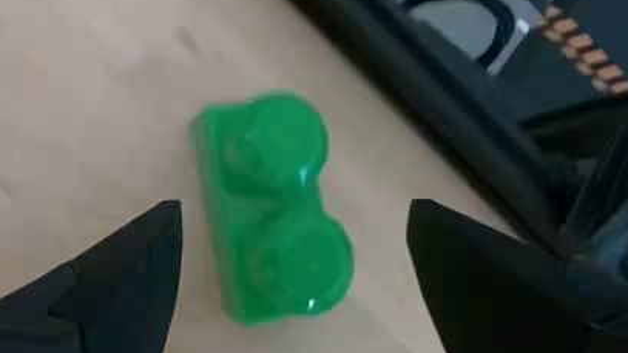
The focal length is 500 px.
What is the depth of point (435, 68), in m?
0.166
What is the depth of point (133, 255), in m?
0.077
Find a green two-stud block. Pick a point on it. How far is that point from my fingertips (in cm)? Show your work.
Where the fingertips would meet: at (296, 220), depth ≈ 10.9 cm
Green two-stud block: at (273, 211), depth ≈ 12.3 cm
Forward = object depth − fingertip depth = 12.3 − 10.9 = 1.4 cm
Right of the fingertips ≈ -0.4 cm
Down from the fingertips ≈ 0.0 cm
Total distance = √(forward² + right² + down²) = √(1.4² + (-0.4)² + 0.0²) = 1.5 cm
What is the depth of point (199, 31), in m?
0.157
